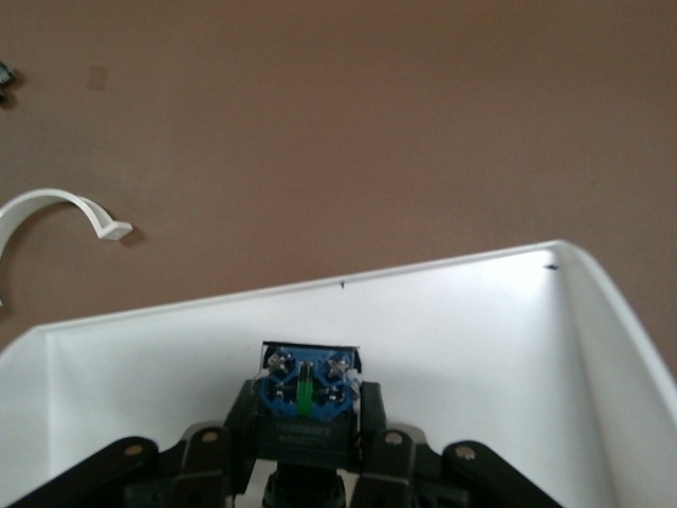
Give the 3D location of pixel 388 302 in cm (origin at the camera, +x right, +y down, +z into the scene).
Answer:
(2.1, 2.0, 18.1)

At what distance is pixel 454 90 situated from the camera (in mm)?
416

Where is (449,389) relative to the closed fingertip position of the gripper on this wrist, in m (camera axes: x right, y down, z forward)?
(0.059, 0.001, 0.019)

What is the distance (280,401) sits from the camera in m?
0.14

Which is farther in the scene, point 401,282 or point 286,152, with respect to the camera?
point 286,152

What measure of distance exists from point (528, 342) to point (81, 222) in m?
0.47

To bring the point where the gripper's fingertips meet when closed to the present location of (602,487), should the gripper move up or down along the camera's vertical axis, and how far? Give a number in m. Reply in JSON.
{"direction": "down", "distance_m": 0.039}

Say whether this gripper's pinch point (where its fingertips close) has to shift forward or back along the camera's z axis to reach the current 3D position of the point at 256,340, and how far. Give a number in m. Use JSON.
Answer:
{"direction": "forward", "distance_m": 0.025}

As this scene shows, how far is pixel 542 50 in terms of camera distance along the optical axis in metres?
0.41

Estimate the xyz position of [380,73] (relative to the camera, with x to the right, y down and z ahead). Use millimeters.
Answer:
(41, -192, 430)

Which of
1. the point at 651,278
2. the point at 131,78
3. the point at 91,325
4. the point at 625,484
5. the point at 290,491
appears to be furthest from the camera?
the point at 131,78

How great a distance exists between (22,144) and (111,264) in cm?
19.6

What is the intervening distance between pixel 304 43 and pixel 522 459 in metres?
0.44

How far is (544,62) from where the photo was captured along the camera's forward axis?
406mm

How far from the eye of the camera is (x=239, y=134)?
0.44m

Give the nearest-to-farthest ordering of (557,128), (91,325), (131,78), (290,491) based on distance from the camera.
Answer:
(290,491) → (91,325) → (557,128) → (131,78)

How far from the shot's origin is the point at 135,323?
0.19 meters

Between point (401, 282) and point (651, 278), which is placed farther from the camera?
point (651, 278)

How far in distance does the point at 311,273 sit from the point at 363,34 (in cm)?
26.4

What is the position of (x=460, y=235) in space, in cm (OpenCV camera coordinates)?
(11.5, -1.9, 39.5)

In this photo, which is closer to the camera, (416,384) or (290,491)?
(290,491)

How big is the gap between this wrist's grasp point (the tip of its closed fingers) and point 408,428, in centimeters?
4.7

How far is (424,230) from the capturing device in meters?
0.40

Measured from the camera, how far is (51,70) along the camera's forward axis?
1.619 feet

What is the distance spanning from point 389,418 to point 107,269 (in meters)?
0.38

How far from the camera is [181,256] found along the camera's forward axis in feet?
1.43

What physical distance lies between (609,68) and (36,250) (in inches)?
25.11
